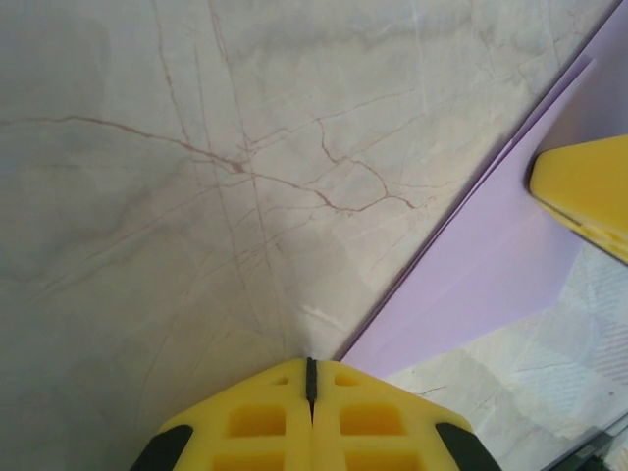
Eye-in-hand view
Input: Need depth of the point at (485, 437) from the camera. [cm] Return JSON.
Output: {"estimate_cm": 18.9}
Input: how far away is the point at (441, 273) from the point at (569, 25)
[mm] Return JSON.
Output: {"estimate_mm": 90}
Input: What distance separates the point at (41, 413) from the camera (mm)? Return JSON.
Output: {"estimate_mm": 60}
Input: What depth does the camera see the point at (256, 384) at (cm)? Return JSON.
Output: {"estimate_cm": 7.7}
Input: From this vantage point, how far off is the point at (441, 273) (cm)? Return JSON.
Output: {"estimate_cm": 11.9}
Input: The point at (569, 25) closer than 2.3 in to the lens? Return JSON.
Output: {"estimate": false}
